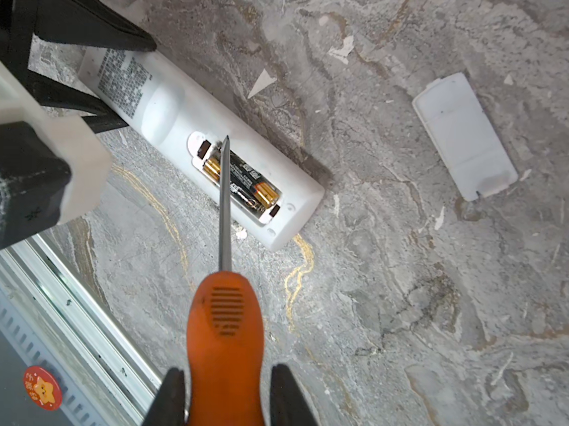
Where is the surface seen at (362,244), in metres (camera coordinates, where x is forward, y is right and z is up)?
(0.218, 0.045, -0.018)

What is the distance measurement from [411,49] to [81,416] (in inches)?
15.87

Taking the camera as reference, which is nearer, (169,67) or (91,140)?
(91,140)

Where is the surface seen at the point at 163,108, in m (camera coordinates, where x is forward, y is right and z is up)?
(0.198, -0.077, 0.061)

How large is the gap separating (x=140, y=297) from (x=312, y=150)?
17.8 centimetres

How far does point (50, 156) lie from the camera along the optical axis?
4.14 inches

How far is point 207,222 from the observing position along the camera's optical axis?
0.236 m

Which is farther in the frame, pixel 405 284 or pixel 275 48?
pixel 405 284

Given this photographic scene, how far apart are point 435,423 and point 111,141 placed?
0.282 metres

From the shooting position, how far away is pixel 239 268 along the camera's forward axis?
24.0 cm

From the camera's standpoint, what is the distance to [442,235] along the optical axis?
0.208 metres

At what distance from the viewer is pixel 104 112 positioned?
211 millimetres

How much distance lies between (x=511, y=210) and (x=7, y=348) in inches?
17.64

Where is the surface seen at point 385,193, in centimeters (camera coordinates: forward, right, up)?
(20.8, 5.5, 1.1)

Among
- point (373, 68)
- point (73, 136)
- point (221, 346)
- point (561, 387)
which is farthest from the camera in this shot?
point (561, 387)

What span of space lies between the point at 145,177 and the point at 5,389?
1.017 feet

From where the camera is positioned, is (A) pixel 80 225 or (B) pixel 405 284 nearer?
(B) pixel 405 284

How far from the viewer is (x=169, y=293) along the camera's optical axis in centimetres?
25.8

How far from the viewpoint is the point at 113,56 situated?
19.7 cm

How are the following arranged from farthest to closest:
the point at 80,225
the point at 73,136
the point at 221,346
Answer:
the point at 80,225, the point at 73,136, the point at 221,346

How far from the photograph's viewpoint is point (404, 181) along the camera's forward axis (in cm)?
20.4

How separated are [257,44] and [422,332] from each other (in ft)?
0.628

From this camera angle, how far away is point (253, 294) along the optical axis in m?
0.091
